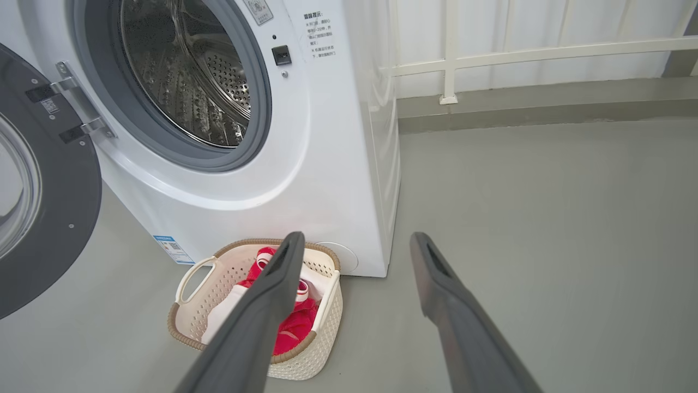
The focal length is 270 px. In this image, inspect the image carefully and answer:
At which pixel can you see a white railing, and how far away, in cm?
(518, 54), 99.9 cm

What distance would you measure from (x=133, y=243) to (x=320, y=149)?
34.31 inches

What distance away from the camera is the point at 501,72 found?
1.13 metres

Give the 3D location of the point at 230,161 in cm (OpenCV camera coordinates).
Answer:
(-21.2, -6.0, 48.2)

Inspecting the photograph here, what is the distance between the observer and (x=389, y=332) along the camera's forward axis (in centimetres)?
49.7

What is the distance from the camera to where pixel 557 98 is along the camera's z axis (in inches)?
38.91

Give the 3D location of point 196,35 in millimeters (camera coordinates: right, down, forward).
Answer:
(-378, -396, 651)

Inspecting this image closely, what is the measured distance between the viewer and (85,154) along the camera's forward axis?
470mm

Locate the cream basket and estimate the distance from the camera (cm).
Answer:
[191, 322], 48.8 cm

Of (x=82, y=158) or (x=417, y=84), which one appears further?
(x=417, y=84)

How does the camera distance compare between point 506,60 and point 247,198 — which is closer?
point 247,198

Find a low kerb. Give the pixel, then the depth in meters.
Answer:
(545, 107), 0.961 meters

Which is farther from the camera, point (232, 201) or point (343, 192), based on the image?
point (232, 201)

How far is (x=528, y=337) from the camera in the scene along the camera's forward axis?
44.3 cm

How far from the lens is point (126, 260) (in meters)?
0.83

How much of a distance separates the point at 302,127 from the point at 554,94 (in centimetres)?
111.0

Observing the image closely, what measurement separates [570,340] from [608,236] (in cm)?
28.9

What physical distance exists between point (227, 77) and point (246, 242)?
44.8 centimetres

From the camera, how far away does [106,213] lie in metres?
1.07

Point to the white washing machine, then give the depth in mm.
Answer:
[326,180], 441 mm

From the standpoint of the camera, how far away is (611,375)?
37.4cm
